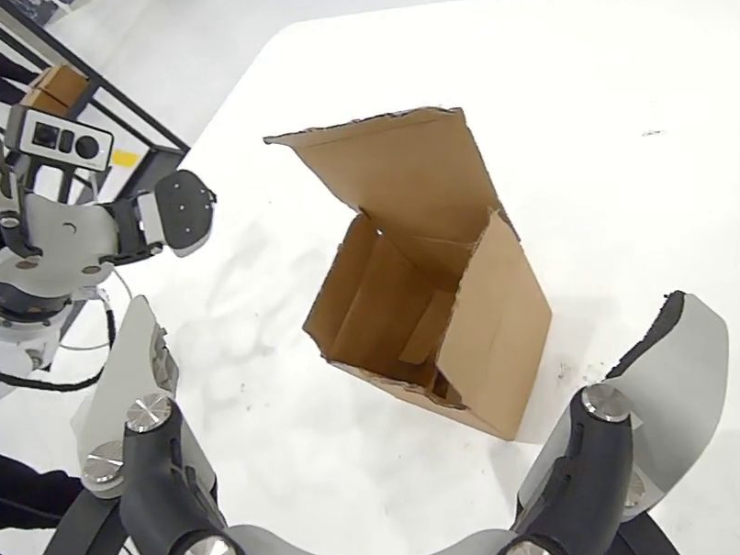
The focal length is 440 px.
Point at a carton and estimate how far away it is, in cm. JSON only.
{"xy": [489, 316], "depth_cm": 19.6}
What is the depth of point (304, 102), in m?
0.524
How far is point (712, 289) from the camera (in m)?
0.222
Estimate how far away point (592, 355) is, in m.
0.241
